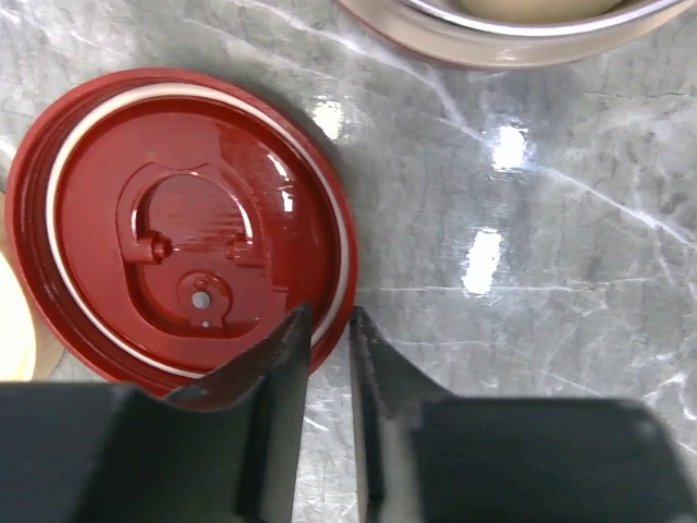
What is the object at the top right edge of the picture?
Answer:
It is a round, metallic-rimmed item, possibly a bowl or container, that is only partly in view.
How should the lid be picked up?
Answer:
Grip it firmly by its rim.
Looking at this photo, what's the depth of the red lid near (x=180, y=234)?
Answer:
around 14.9 cm
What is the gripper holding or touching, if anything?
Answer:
The gripper's fingertips are at the edge of the red lid, and they seem to be pinching or touching its rim.
